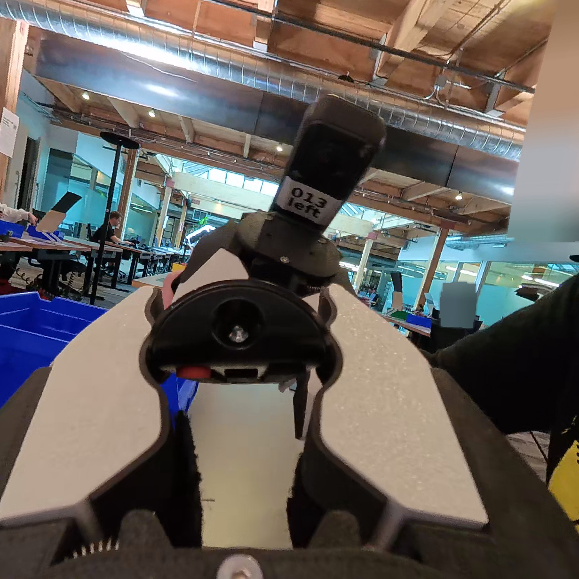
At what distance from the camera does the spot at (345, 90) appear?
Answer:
3.73m
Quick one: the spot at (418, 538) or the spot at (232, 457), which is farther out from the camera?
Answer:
the spot at (232, 457)
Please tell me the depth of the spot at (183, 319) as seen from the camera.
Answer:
0.09m
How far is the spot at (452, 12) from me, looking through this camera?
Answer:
3.49m
